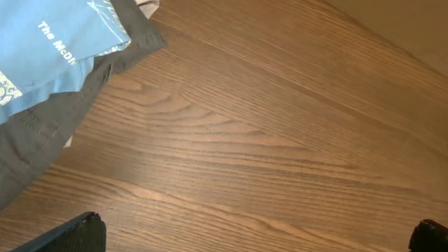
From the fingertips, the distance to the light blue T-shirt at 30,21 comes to 0.305 metres.
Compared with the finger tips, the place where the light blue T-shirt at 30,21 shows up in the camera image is higher.
